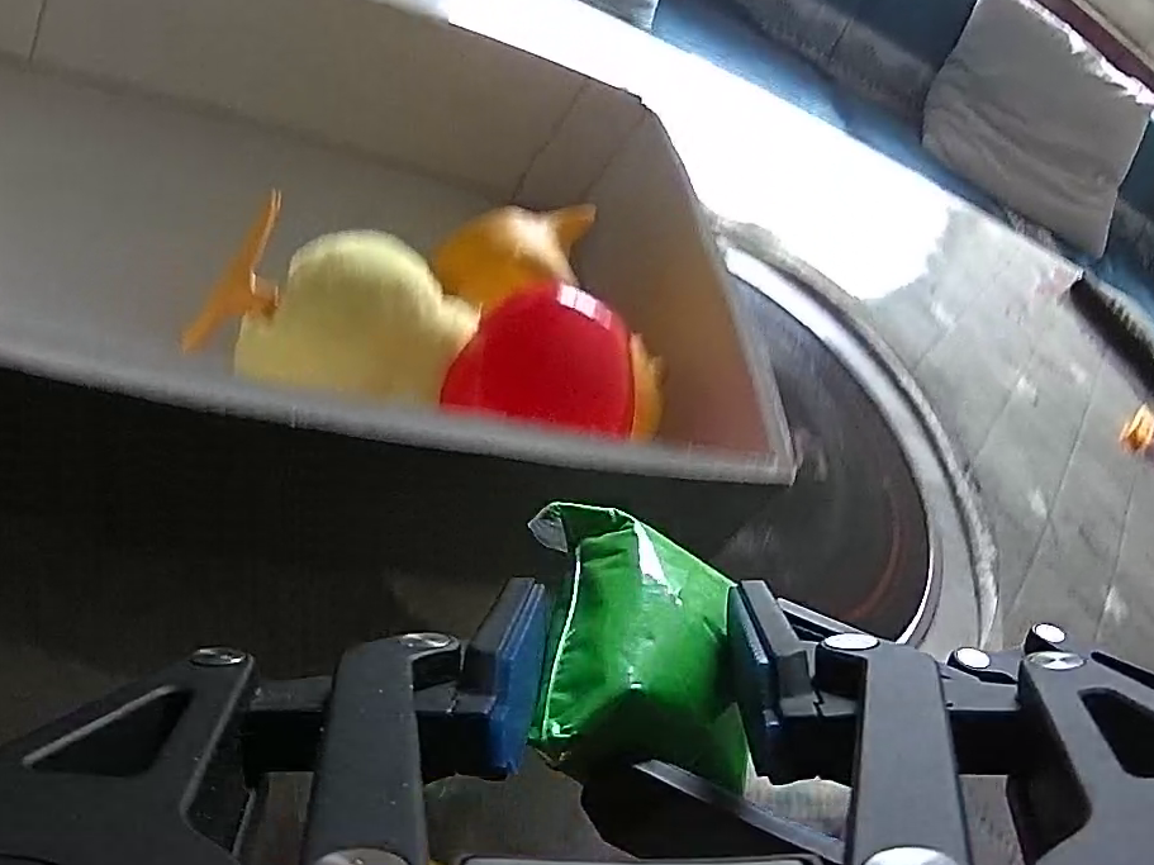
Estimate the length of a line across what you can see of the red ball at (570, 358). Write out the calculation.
Physical span ≈ 4.6 cm
Edge pixels: (470, 341), (636, 370)
Span in the image = √((636 − 470)² + (370 − 341)²) = 169 px
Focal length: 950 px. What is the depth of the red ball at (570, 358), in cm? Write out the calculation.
Distance from the camera = focal length × physical span / span in the image = 950 × 4.6 / 169 = 25.9 cm
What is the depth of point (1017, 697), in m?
0.093
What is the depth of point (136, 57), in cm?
29.9
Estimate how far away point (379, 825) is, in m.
0.068
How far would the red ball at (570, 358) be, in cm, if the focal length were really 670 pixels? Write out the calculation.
Distance from the camera = focal length × physical span / span in the image = 670 × 4.6 / 169 = 18.2 cm
